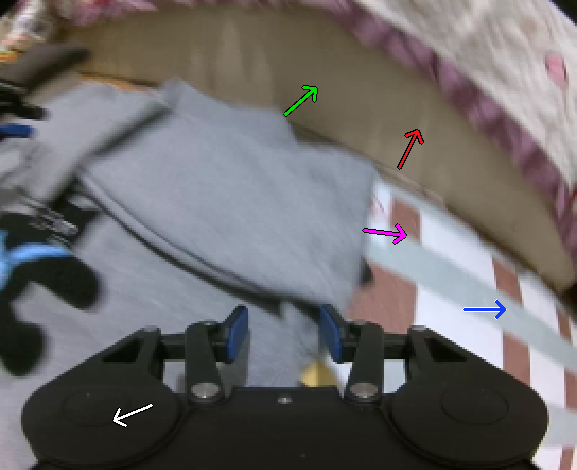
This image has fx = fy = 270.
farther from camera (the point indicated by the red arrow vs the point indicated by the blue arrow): point indicated by the red arrow
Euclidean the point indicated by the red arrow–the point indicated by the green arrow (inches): 6.3
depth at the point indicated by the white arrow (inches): 1.5
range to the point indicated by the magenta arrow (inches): 11.8
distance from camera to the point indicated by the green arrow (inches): 13.7
